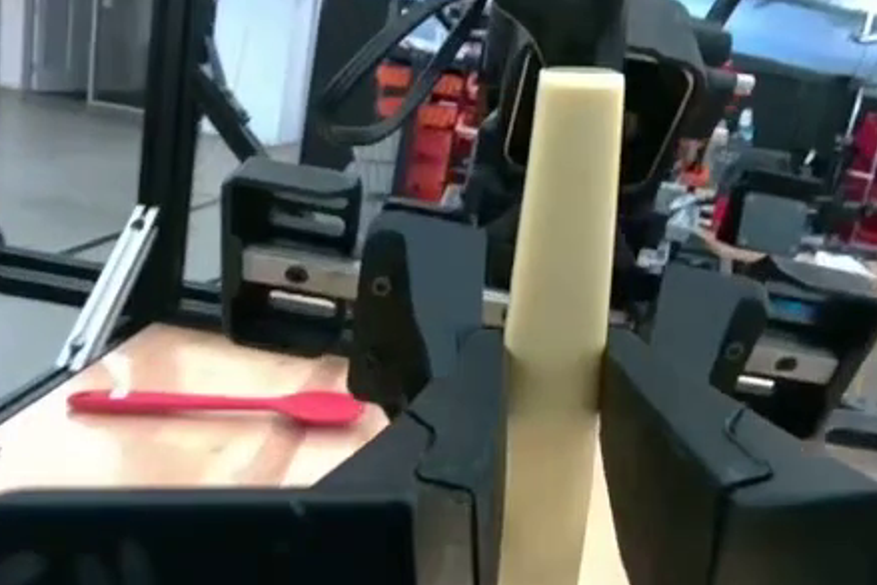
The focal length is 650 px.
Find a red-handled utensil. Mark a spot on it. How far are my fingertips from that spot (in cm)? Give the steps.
Where the fingertips would meet: pixel (547, 355), depth ≈ 10.9 cm
Red-handled utensil: pixel (310, 408), depth ≈ 48.1 cm
Ahead = object depth - fingertip depth = 48.1 - 10.9 = 37.2 cm
Right of the fingertips ≈ -14.0 cm
Down from the fingertips ≈ 10.3 cm
Distance = √(ahead² + right² + down²) = √(37.2² + (-14.0)² + 10.3²) = 41.1 cm
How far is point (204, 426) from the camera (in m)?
0.45
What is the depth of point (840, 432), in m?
0.49
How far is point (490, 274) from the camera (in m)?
0.19
